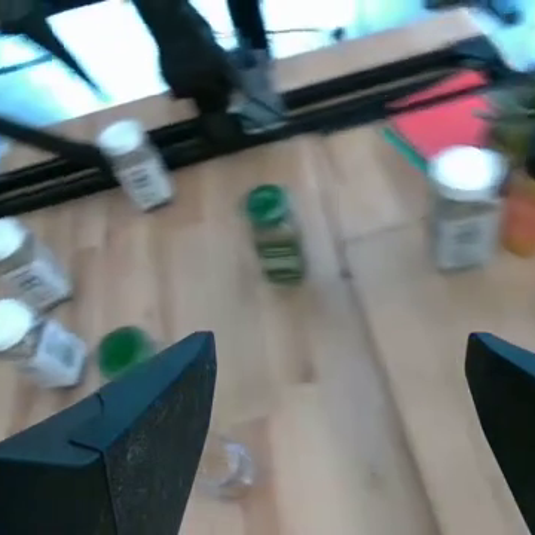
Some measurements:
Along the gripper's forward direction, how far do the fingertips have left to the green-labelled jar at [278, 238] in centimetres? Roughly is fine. 33 cm.
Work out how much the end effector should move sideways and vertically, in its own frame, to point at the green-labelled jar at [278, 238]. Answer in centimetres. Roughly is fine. 3 cm to the left / 7 cm down.
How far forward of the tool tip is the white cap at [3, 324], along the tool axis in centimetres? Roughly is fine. 27 cm.
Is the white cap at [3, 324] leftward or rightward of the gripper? Left.
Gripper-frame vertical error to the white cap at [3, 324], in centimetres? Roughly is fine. 13 cm down.
